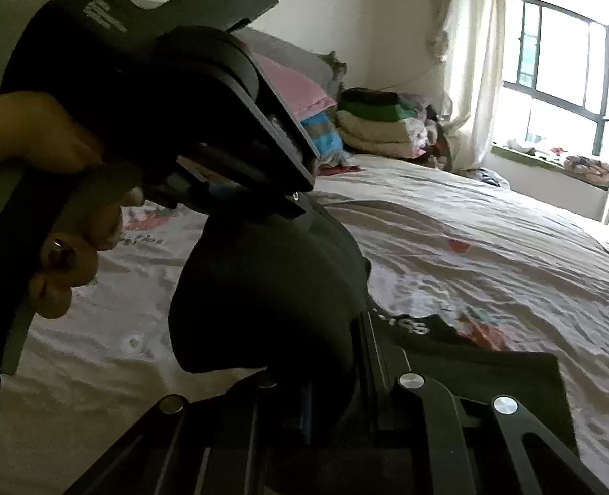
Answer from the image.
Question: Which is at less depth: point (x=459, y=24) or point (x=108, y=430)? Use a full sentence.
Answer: Comparing how far point (x=459, y=24) and point (x=108, y=430) are from the camera, the nearer is point (x=108, y=430).

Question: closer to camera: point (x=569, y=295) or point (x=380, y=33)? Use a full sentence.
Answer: In this photo, of point (x=569, y=295) and point (x=380, y=33), the one closer to the camera is point (x=569, y=295).

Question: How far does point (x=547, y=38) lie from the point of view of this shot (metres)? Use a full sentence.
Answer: Along the camera's viewing axis, point (x=547, y=38) is 1.97 m out.

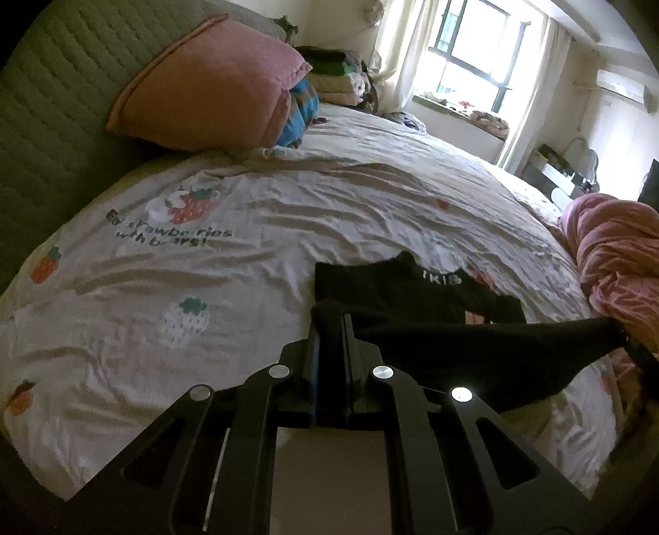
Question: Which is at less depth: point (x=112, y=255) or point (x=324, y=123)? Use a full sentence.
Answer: Comparing how far point (x=112, y=255) and point (x=324, y=123) are from the camera, the nearer is point (x=112, y=255).

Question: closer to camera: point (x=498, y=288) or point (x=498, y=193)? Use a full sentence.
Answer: In this photo, of point (x=498, y=288) and point (x=498, y=193), the one closer to the camera is point (x=498, y=288).

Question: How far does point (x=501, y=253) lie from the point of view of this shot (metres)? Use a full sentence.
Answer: Along the camera's viewing axis, point (x=501, y=253) is 0.54 m out.

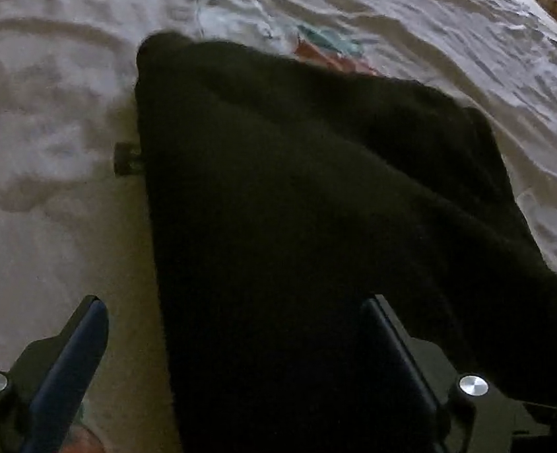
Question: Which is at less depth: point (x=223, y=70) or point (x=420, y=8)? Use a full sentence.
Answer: Comparing how far point (x=223, y=70) and point (x=420, y=8) are from the camera, the nearer is point (x=223, y=70).

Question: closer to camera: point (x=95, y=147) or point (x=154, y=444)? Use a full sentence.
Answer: In this photo, of point (x=95, y=147) and point (x=154, y=444), the one closer to the camera is point (x=154, y=444).

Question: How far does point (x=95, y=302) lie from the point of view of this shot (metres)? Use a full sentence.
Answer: Along the camera's viewing axis, point (x=95, y=302) is 0.10 m out.

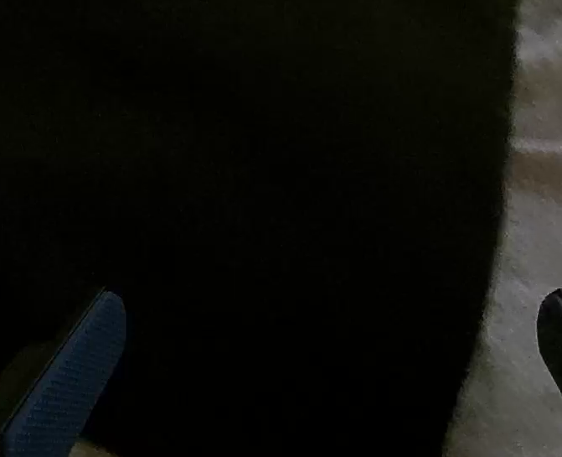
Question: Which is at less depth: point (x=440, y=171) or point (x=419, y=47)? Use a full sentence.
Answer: Comparing how far point (x=440, y=171) and point (x=419, y=47) are from the camera, the nearer is point (x=440, y=171).

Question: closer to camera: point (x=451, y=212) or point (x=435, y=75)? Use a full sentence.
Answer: In this photo, of point (x=451, y=212) and point (x=435, y=75), the one closer to the camera is point (x=451, y=212).

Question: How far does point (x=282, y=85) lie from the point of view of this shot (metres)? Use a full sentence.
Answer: Along the camera's viewing axis, point (x=282, y=85) is 0.16 m out.

